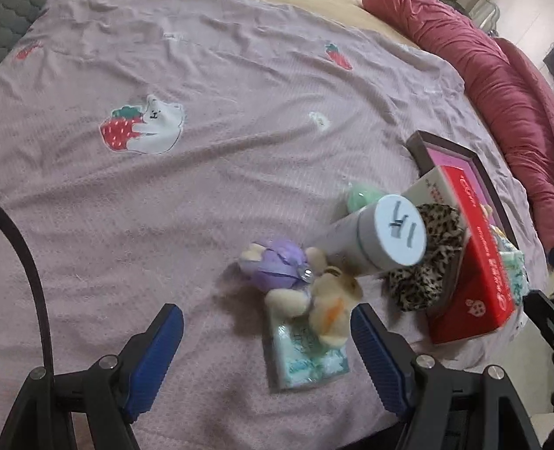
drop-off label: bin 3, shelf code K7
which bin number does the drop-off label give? bin 3
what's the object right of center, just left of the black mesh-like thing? It's a white cylinder lying on its side, like a can or tin.
which is deeper the cream plush toy at (329, 304) or the surface at (297, 40)
Answer in a sentence. Of the two, the cream plush toy at (329, 304) and the surface at (297, 40), the farther is the surface at (297, 40).
What's the depth of the purple plush at (272, 265) in this frame? Answer in a sentence. The camera is separated from the purple plush at (272, 265) by 6.8 inches.
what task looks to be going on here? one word Tidying
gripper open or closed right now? The gripper is open.
